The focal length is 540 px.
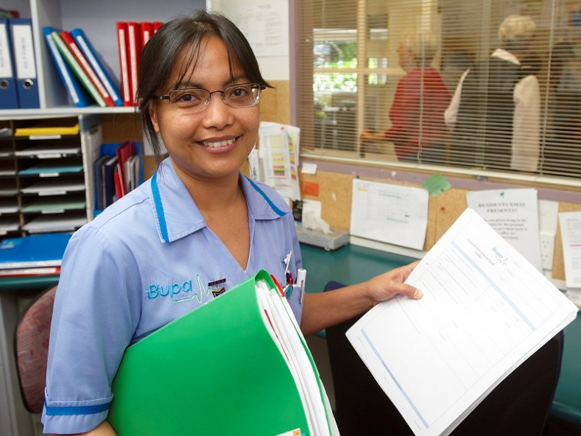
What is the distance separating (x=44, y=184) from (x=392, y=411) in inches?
66.4

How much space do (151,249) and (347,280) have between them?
3.06 ft

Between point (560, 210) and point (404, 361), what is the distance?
0.90 metres

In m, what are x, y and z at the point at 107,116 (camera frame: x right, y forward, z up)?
(-0.82, 2.44, 0.46)

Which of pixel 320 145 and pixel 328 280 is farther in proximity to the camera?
pixel 320 145

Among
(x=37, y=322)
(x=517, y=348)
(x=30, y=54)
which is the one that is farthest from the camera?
(x=30, y=54)

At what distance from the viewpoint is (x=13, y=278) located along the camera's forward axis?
183 centimetres

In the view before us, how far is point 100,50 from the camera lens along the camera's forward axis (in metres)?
2.38

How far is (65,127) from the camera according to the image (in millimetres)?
2194

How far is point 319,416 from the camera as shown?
0.67 m

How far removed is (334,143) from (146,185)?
1.22 m

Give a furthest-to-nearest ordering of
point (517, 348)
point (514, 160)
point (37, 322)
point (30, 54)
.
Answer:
point (30, 54) > point (514, 160) > point (37, 322) > point (517, 348)

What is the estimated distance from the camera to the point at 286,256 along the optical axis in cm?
110

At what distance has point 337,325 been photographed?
3.81 feet

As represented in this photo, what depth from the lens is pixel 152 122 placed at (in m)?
1.01

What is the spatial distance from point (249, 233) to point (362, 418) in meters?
0.50

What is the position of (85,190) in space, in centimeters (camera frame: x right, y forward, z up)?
(-83, 220, 11)

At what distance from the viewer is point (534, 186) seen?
1.64 m

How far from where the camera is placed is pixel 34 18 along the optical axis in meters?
2.06

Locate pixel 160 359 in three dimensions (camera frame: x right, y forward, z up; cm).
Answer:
(-19, 77, -20)

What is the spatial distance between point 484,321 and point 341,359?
37cm

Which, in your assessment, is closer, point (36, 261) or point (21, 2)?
point (36, 261)
